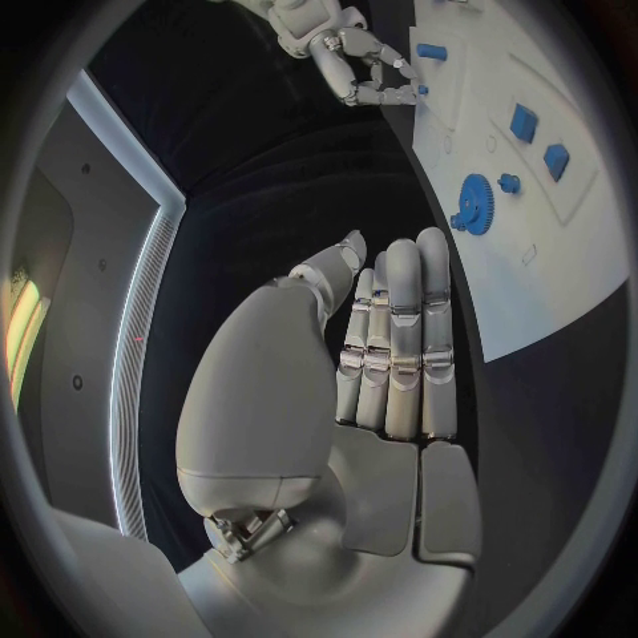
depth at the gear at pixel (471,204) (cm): 15.1
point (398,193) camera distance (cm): 66.0
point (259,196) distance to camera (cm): 93.4
